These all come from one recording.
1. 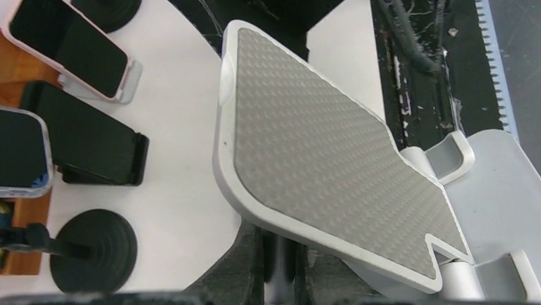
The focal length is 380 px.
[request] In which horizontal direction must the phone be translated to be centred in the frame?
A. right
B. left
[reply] A
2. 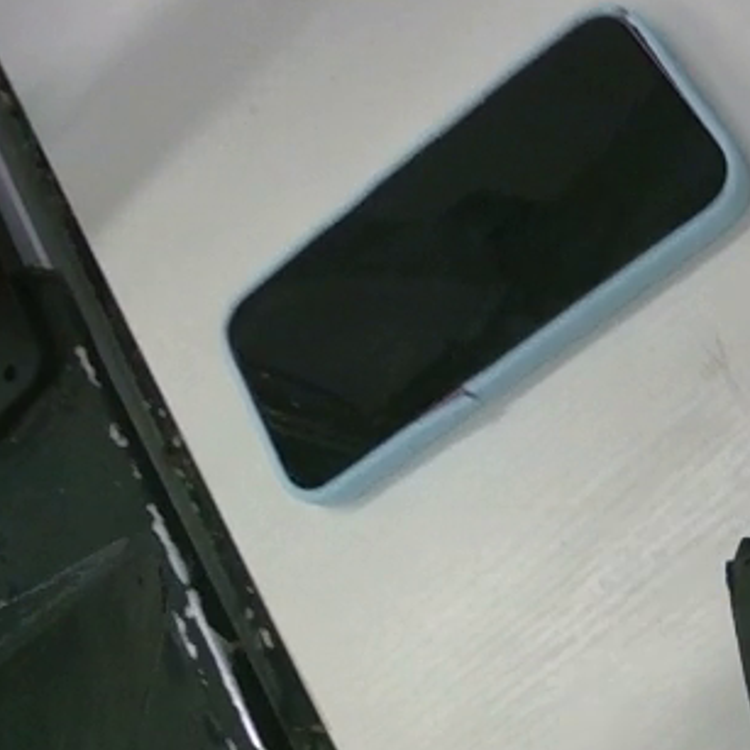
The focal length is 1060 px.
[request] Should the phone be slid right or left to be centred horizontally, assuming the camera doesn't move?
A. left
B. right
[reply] A
